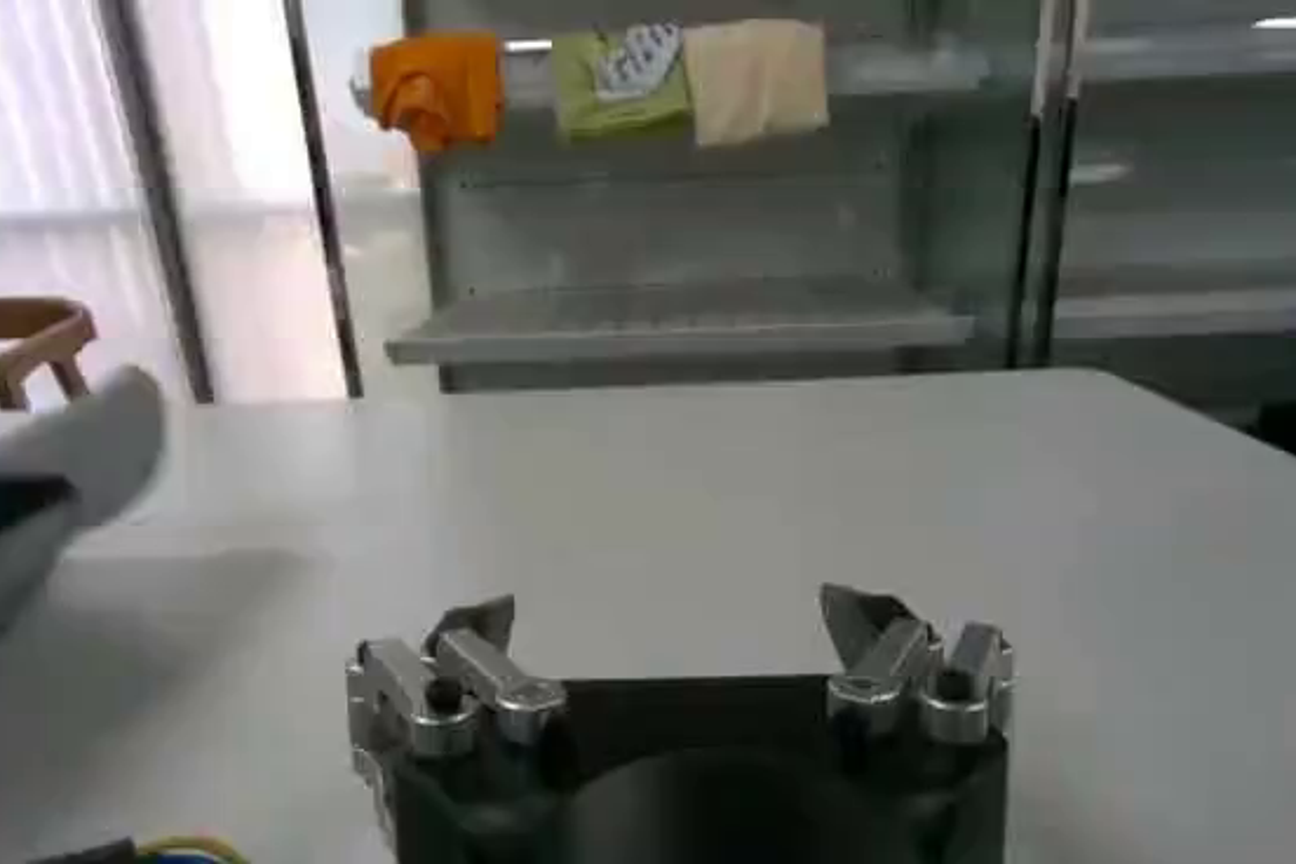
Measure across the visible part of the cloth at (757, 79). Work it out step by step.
Actual size: about 18.3 cm
Edge pixels: (692, 88), (822, 72)
Size in pixels = sqrt((822 - 692)^2 + (88 - 72)^2) = 131 px
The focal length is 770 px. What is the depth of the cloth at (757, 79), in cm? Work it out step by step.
Distance from the camera = focal length * actual size / size in pixels = 770 * 18.3 / 131 = 107.6 cm
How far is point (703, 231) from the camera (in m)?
1.481
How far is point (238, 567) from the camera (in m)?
0.367
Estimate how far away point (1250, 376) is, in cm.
154.0
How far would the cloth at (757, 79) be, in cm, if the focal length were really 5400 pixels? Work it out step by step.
Distance from the camera = focal length * actual size / size in pixels = 5400 * 18.3 / 131 = 754.4 cm
